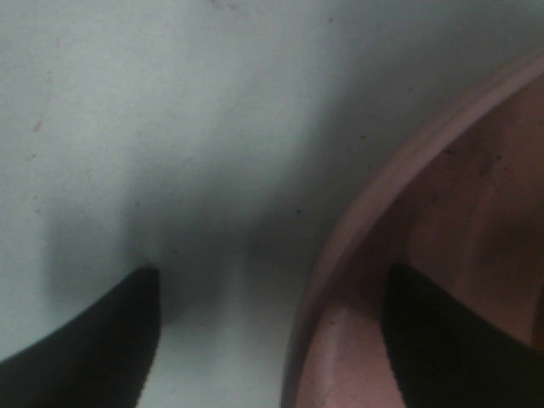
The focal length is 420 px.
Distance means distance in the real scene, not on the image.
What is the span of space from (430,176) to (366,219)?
21 mm

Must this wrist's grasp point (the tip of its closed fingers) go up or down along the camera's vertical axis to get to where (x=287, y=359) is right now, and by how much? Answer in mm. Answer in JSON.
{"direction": "down", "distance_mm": 23}

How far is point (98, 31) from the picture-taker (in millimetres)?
101

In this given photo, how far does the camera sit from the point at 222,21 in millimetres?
103

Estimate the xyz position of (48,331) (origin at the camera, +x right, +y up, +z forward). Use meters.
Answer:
(-0.065, -0.042, 0.124)

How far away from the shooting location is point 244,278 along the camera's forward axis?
0.125 m

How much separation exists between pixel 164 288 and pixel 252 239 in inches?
1.15

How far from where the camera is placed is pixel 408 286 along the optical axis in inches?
4.10

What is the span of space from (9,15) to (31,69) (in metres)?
0.012

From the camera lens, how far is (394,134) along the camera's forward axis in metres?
0.116

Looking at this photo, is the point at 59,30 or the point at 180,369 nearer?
the point at 59,30

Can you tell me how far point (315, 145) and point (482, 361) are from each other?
0.063 meters

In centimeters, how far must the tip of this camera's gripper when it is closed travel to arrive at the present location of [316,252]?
1.8

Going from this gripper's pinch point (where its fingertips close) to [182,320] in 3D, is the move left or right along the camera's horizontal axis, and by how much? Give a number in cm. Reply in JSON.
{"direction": "left", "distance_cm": 2.7}

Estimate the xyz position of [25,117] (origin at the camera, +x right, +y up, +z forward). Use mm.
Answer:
(-60, 17, 105)

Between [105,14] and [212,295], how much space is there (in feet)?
0.261

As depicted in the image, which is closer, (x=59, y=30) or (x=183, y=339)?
(x=59, y=30)

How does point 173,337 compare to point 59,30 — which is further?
point 173,337

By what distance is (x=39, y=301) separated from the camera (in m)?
0.121

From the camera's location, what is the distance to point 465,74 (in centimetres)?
11.3

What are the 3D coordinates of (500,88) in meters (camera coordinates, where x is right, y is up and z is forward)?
(0.058, 0.025, 0.108)

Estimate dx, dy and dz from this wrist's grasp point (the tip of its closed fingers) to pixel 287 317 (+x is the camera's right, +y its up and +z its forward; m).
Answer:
(0.005, -0.009, 0.010)

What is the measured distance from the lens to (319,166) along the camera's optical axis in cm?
11.6

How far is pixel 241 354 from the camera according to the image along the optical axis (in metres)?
0.133

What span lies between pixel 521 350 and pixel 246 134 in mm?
76
